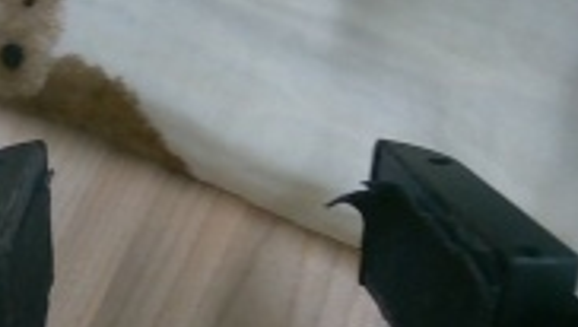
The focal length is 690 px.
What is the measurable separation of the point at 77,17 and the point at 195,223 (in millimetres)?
46

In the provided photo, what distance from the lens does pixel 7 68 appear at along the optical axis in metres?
0.126

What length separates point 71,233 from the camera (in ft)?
0.408

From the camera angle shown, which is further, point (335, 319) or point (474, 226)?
point (335, 319)

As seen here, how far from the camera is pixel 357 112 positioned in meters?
0.126

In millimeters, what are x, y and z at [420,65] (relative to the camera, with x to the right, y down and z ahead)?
(23, -18, 135)

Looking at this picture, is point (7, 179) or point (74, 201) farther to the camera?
point (74, 201)

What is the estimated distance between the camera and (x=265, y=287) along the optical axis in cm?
12.8

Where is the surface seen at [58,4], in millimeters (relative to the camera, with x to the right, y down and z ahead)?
(-44, -31, 130)

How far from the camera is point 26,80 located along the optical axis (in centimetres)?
12.6

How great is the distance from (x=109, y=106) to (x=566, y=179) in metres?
0.082

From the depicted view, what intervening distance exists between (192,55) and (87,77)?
2.0cm

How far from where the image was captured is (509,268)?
74 millimetres

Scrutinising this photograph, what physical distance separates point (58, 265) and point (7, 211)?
0.153 feet

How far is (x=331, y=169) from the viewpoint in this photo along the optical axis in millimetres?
122

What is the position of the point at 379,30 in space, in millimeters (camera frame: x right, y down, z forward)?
(17, -26, 144)

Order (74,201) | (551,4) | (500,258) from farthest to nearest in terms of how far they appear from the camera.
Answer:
1. (551,4)
2. (74,201)
3. (500,258)

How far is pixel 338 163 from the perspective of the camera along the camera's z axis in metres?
0.120

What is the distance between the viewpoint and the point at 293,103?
12.9cm

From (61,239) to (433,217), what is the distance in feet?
0.230

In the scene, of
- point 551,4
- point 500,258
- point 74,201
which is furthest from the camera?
point 551,4

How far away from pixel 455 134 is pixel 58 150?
74 millimetres
